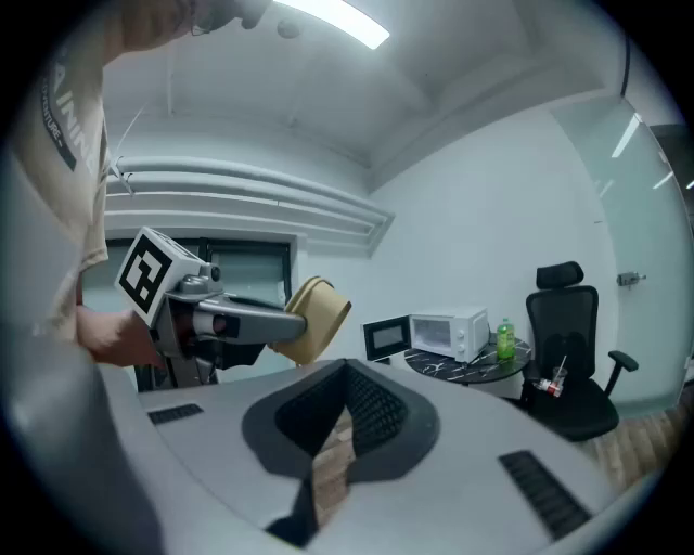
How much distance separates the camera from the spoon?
Not in the image
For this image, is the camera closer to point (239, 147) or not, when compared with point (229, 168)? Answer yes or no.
No
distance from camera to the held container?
17.4 centimetres
